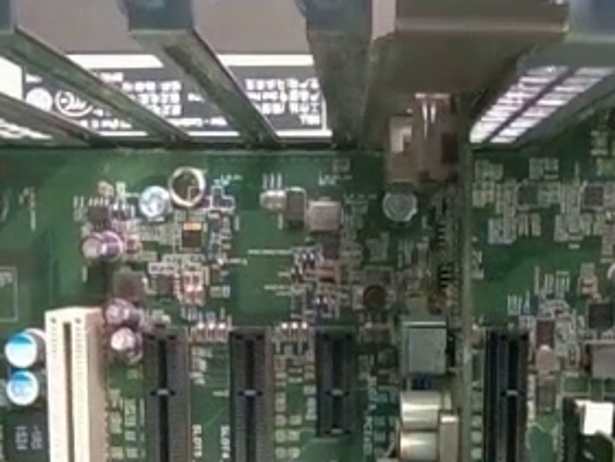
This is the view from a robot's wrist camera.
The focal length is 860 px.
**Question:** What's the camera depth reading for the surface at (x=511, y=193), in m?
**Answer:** The distance between the camera and the surface at (x=511, y=193) comes out to 0.206 metres.

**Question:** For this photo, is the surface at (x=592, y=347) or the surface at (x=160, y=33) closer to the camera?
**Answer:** Weighing the surface at (x=592, y=347) against the surface at (x=160, y=33) for camera distance, the nearer is the surface at (x=160, y=33).

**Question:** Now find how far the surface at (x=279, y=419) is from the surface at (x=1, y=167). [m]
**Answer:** The real-world distance between the surface at (x=1, y=167) and the surface at (x=279, y=419) is approximately 0.089 metres.

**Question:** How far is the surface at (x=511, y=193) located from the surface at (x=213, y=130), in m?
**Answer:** Going straight from the surface at (x=511, y=193) to the surface at (x=213, y=130) covers 0.071 metres.

